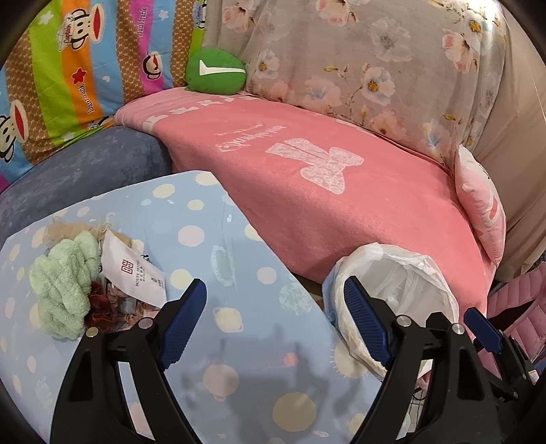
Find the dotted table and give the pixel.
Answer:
(239, 246)

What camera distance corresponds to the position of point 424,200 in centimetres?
47.9

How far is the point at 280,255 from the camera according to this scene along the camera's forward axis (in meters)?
0.512

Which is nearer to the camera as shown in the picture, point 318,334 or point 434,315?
point 434,315

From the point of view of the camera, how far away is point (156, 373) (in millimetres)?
49

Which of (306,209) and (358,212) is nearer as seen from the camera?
(358,212)

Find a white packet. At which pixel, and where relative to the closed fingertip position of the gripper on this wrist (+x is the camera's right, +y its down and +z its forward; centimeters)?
(133,273), offset (-16.4, 2.6, 7.0)

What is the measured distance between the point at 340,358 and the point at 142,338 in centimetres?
24.9

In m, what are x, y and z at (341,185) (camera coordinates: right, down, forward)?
(0.152, -0.081, 0.447)

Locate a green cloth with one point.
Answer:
(65,290)

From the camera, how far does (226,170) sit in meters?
0.485

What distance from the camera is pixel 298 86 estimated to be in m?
0.902

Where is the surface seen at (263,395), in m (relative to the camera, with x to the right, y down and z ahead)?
(-0.011, 0.197, 0.178)

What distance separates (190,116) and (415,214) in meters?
0.759

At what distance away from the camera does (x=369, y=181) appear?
49.3cm

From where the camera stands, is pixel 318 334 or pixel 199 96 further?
pixel 199 96

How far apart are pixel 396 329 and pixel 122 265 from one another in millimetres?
256

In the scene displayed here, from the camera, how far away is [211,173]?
516mm

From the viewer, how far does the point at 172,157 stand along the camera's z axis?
24.31 inches

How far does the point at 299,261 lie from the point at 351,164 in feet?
0.985
